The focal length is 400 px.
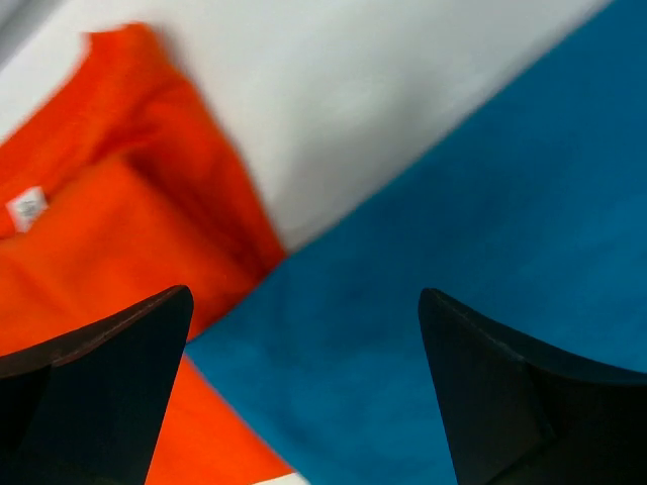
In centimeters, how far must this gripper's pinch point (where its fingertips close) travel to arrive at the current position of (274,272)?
4.0

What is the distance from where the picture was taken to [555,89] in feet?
0.493

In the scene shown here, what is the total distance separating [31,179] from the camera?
19.0cm

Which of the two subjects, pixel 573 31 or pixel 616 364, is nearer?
pixel 573 31

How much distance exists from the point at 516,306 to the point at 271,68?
0.154m

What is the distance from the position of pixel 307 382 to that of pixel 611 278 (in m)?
0.145

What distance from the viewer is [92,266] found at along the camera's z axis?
0.182 meters

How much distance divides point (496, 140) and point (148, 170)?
0.145 meters

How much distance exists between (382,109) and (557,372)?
0.419 ft

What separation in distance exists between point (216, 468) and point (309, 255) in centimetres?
14.2

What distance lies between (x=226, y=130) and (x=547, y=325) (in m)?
0.174

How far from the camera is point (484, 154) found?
0.162m

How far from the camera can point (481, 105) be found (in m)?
0.157

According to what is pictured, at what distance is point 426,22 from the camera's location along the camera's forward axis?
15.2 cm

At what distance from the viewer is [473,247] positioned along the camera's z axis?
6.96 inches

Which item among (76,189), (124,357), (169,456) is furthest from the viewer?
(169,456)

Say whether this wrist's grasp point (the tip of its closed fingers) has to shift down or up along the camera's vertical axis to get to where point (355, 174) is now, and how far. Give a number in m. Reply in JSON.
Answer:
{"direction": "up", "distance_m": 0.051}

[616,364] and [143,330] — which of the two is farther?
[616,364]

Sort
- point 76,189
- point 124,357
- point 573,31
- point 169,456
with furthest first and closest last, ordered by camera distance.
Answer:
point 169,456 > point 76,189 > point 573,31 > point 124,357

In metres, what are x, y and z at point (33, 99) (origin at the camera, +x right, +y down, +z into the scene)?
(-0.138, -0.073, 0.189)

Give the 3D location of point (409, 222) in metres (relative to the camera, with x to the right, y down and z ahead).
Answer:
(0.041, -0.012, 0.177)

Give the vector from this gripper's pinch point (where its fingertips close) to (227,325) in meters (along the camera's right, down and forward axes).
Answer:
(-0.036, 0.018, 0.030)

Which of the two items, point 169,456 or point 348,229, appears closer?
point 348,229

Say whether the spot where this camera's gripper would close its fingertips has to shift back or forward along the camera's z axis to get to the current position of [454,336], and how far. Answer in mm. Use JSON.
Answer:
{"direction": "back", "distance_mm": 39}

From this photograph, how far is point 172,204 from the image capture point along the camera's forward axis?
169mm

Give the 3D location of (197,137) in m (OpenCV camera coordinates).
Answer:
(-0.054, -0.049, 0.173)

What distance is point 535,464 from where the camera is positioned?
0.236ft
